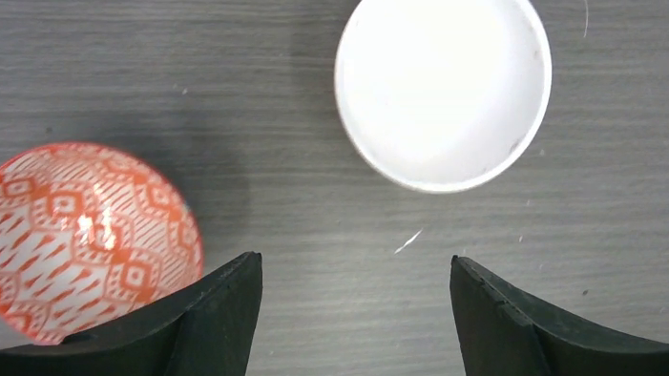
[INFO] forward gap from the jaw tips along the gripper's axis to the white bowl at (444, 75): 0.12 metres
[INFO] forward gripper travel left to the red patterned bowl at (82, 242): 0.05 metres
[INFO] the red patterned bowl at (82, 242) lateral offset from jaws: 0.15 metres to the left
